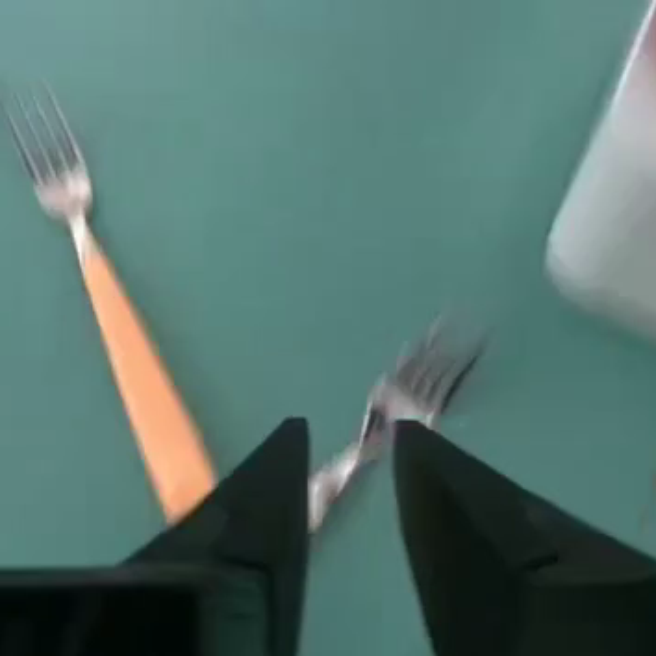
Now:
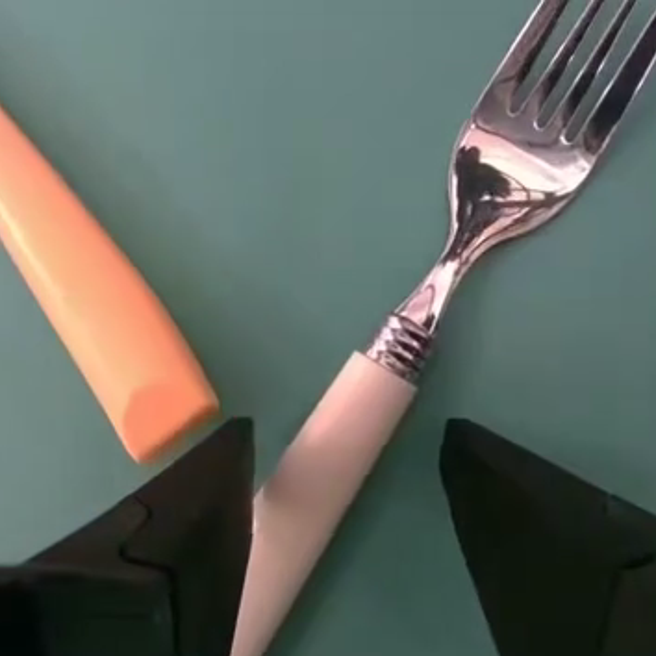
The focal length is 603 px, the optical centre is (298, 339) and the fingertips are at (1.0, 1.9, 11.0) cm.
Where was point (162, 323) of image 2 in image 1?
[201, 448]
